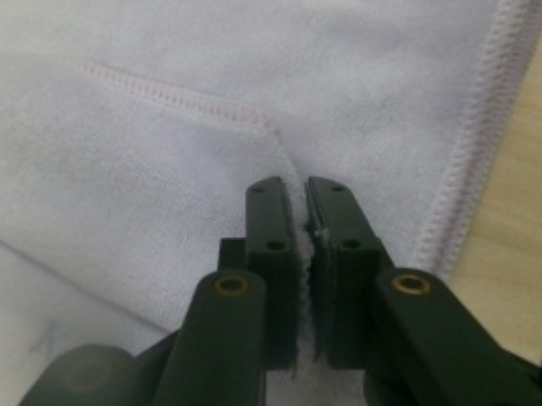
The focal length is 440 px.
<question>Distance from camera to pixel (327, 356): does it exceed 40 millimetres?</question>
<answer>yes</answer>
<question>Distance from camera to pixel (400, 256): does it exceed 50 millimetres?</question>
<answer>yes</answer>
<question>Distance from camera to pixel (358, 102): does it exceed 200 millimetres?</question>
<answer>no</answer>
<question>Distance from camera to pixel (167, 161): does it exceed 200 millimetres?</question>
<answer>no</answer>
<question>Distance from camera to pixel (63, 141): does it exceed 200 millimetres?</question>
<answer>no</answer>
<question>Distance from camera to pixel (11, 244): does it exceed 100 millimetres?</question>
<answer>yes</answer>
